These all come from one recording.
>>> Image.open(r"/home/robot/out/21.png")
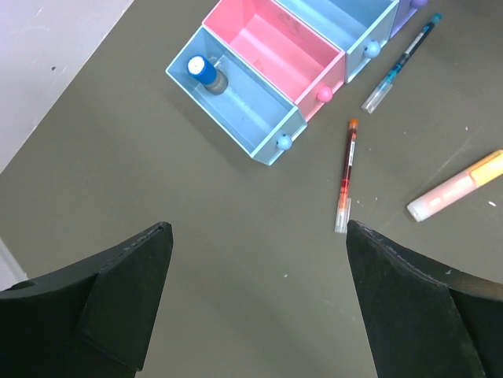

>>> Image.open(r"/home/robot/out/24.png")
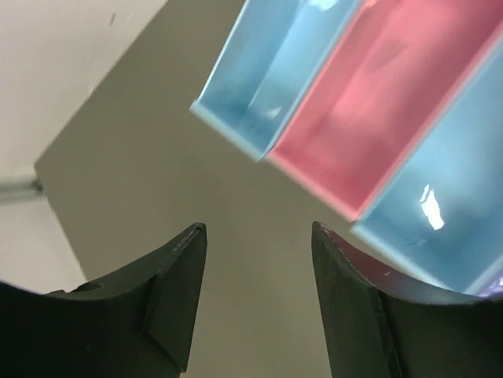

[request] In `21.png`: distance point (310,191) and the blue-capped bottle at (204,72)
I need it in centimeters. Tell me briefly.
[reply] 20.0 cm or so.
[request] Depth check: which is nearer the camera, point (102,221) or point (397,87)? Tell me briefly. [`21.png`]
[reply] It looks like point (397,87) is nearer.
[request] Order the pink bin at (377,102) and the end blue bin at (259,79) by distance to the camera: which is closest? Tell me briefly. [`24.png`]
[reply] The pink bin is closer.
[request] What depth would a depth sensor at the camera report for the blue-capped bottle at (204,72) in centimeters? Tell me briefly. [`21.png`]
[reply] About 38.0 cm from the camera.
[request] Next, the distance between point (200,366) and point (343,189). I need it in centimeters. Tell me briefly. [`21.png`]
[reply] Somewhere around 30.1 cm.
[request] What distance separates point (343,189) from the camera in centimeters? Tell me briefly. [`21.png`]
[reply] 37.7 cm or so.
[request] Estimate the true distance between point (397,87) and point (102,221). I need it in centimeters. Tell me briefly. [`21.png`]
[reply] Around 46.0 cm, point to point.
